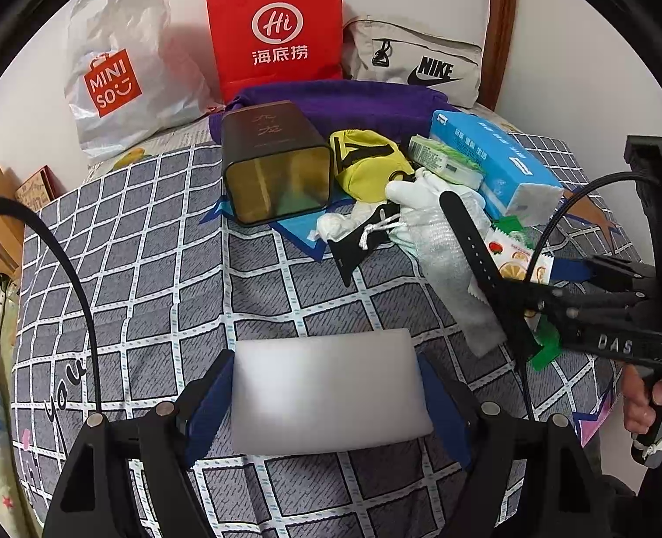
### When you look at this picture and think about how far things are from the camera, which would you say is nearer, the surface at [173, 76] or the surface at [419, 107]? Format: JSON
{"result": "surface at [173, 76]"}

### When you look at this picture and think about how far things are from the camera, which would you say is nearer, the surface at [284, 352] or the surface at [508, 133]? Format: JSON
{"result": "surface at [284, 352]"}

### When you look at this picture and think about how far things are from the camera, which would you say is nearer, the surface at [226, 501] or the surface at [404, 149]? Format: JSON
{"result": "surface at [226, 501]"}

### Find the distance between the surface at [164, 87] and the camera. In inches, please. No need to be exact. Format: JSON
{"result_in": 11}

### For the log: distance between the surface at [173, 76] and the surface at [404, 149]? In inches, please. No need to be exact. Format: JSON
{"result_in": 14}

